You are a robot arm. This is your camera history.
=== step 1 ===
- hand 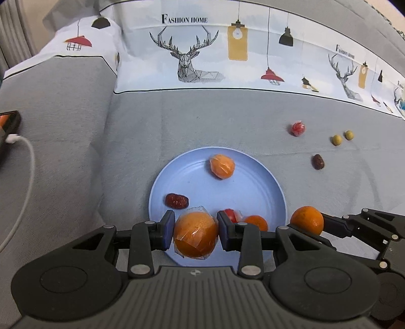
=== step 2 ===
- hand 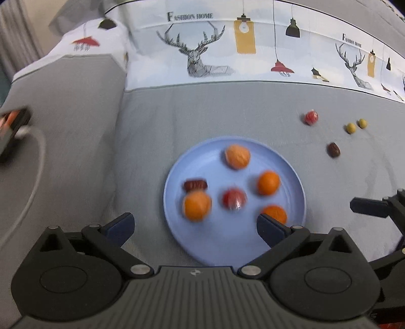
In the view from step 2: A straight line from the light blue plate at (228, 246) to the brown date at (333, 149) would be 26.7 cm long.
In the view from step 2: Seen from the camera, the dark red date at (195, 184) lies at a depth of 25.2 cm.
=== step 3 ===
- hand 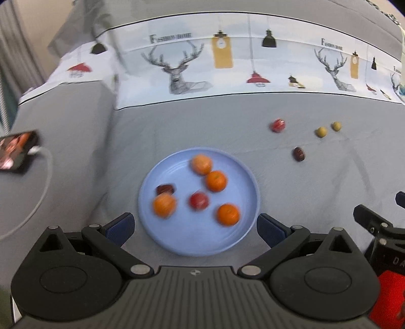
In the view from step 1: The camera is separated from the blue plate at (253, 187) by 28.4 cm.
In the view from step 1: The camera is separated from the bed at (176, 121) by 35.7 cm.
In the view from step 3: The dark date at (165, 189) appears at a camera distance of 31.1 cm.
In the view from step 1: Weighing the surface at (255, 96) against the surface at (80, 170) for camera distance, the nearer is the surface at (80, 170).
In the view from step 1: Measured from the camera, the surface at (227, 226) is 10.8 cm away.
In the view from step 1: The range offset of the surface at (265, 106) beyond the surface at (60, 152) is 23.6 cm.
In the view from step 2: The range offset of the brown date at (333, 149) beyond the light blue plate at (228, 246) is 6.9 cm.
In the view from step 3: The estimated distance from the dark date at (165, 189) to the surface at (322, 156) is 34.2 cm.
